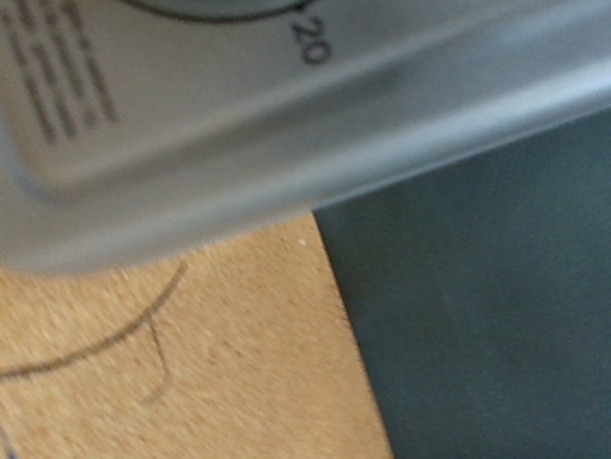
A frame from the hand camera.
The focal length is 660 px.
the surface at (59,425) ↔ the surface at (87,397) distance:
1.4 centimeters
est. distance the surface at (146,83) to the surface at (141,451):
17.0 centimeters
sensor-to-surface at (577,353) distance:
41.4 centimeters
